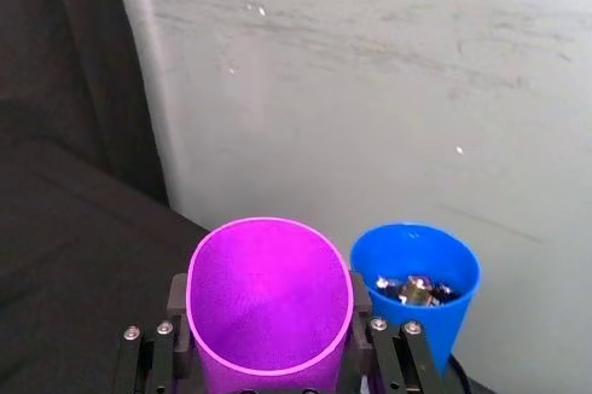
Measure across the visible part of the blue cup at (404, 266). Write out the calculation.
True span ~ 6.4 cm
Opposite edges: (366, 233), (463, 317)
Apparent span = sqrt((463 - 366)**2 + (317 - 233)**2) = 128 px
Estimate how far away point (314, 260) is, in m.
0.161
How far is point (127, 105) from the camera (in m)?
0.941
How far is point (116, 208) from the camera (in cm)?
62.6
